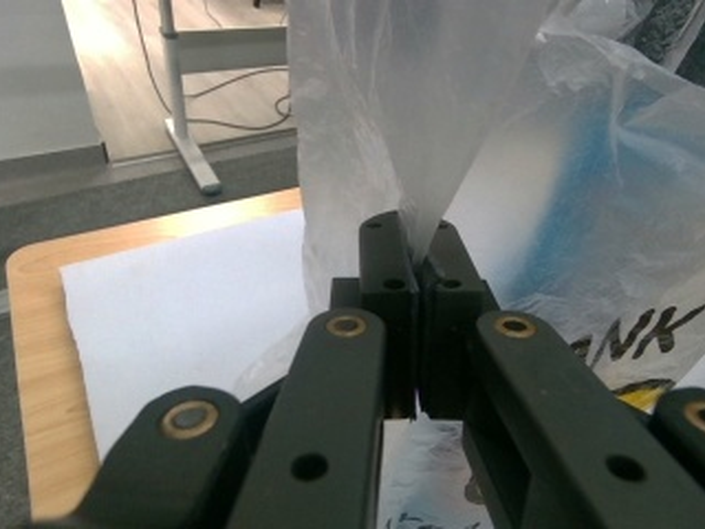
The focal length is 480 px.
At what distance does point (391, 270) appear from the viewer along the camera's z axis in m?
0.091

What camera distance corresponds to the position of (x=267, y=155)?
1.835 meters

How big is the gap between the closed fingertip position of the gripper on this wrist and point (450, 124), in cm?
3.4

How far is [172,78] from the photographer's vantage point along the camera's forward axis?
5.381ft

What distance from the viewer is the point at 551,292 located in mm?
155

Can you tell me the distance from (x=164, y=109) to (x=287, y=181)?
69.4 centimetres

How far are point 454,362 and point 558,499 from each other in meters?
0.037

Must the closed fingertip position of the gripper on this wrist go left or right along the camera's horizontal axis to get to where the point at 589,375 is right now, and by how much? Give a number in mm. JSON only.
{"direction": "right", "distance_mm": 19}

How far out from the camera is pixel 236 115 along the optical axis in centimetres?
203.3

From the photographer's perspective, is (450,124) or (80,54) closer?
(450,124)

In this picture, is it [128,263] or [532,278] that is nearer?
[532,278]

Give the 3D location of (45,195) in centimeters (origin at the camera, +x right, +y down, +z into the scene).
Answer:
(-93.8, -21.2, 148.8)

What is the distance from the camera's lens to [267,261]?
1.520 ft

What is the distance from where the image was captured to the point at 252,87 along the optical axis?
2.257 m

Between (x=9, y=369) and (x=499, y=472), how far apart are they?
4.048ft

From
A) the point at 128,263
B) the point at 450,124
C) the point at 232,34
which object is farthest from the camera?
the point at 232,34

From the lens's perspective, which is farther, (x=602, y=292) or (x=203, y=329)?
(x=203, y=329)

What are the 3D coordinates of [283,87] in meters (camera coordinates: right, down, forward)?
(-0.331, -0.851, 2.305)

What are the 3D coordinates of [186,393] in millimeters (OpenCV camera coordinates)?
(-22, 17, 64)

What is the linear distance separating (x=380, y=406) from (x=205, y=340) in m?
0.350

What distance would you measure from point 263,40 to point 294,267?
4.986 ft

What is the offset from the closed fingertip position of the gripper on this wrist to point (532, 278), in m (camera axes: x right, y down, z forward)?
(0.044, 0.003, 0.042)

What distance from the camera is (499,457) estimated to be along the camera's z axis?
74 millimetres

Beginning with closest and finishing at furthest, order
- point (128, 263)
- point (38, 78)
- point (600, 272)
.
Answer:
point (600, 272) → point (128, 263) → point (38, 78)

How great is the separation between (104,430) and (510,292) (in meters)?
0.294

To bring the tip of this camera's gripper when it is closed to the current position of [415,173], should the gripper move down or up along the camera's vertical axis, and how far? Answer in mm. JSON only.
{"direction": "up", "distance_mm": 23}

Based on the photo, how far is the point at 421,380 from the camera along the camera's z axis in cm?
9.1
